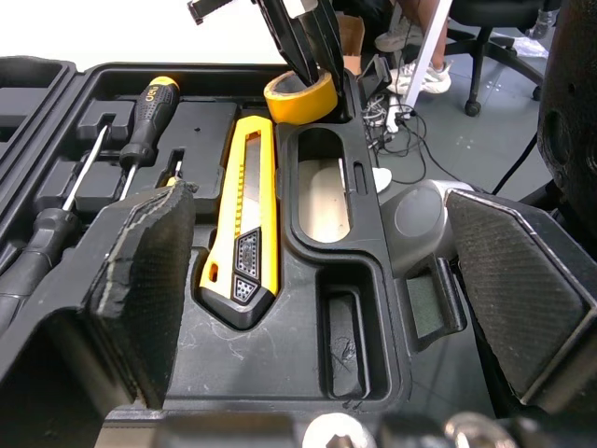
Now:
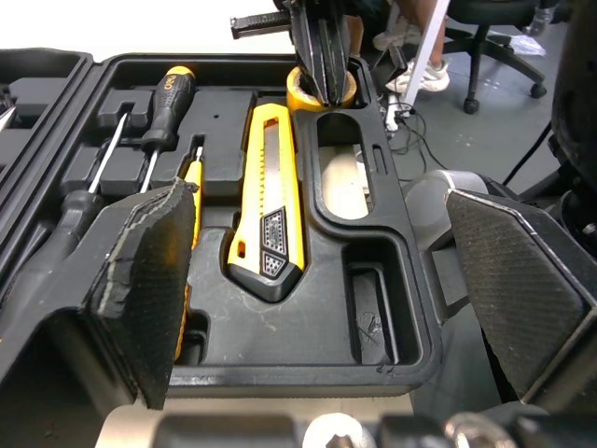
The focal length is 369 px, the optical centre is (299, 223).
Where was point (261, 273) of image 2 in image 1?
[232, 299]
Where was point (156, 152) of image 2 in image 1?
[134, 167]
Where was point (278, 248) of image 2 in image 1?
[251, 272]
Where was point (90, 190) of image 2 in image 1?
[64, 208]
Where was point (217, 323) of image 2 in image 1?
[184, 351]
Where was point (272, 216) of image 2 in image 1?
[247, 237]
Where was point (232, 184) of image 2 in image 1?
[209, 202]
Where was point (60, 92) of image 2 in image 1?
[39, 103]
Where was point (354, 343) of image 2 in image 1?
[324, 372]
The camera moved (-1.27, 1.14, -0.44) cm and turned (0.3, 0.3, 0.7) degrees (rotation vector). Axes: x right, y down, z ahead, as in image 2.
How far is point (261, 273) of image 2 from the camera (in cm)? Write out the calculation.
Match in image 1: (232, 299)
Lens distortion: small
Corrected for the turn = (232, 299) rotated by (-0.3, -0.3, -0.7) degrees = (231, 302)
Shift in x = 231 - 261 = -30 px
Pixels from centre = 231 - 299 = -68 px
Depth = (focal length × move right - pixels from centre × move ahead) / shift = (369 × (-1.27) - (-68) × (-0.44)) / (-30) = (-468.63 - 29.92) / (-30) = -498.55 / (-30) = 16.6 cm
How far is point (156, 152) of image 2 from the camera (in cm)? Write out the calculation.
Match in image 1: (134, 167)
Lens distortion: small
Corrected for the turn = (134, 167) rotated by (-0.3, -0.3, -0.7) degrees = (131, 171)
Shift in x = 131 - 156 = -25 px
Pixels from centre = 131 - 299 = -168 px
Depth = (focal length × move right - pixels from centre × move ahead) / shift = (369 × (-1.27) - (-168) × (-0.44)) / (-25) = (-468.63 - 73.92) / (-25) = -542.55 / (-25) = 21.7 cm
